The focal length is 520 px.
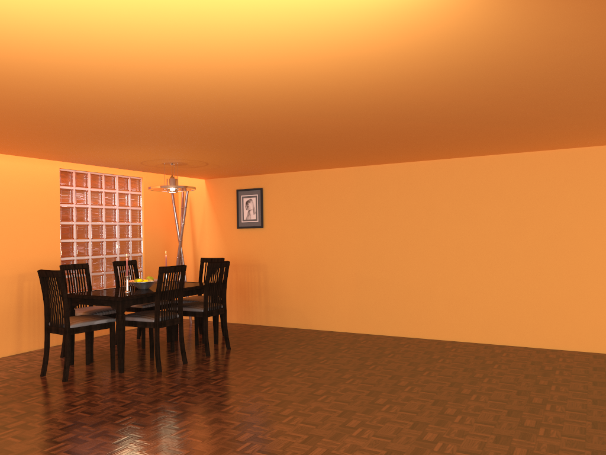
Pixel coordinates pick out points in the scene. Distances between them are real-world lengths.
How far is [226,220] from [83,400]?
315 cm

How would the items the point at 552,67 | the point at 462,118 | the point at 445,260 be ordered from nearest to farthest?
the point at 552,67 → the point at 462,118 → the point at 445,260

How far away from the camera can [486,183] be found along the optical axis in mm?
4787

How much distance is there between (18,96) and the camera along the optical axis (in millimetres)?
2513

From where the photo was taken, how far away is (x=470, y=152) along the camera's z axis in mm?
4581

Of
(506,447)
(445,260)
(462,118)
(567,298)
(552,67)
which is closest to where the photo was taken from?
(552,67)

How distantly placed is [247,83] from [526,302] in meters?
3.42

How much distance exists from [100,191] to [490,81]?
14.3ft

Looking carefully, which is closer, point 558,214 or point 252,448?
point 252,448

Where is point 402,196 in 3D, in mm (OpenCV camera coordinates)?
(977, -300, 5173)

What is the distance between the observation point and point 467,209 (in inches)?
192

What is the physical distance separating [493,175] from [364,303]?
177 cm

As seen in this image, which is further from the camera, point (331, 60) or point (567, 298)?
point (567, 298)

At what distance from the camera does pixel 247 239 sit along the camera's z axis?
6.07 meters

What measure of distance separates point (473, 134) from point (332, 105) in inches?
54.8

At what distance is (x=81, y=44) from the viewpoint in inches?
73.1

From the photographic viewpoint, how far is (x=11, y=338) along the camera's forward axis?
184 inches

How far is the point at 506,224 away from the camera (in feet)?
15.4

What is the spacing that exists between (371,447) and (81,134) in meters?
2.62

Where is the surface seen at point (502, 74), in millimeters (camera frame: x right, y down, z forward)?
(876, -671, 2302)

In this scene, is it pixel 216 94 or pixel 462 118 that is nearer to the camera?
pixel 216 94

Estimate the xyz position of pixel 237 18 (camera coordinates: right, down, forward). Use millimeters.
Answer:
(-208, -659, 1653)

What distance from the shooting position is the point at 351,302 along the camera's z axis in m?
5.43
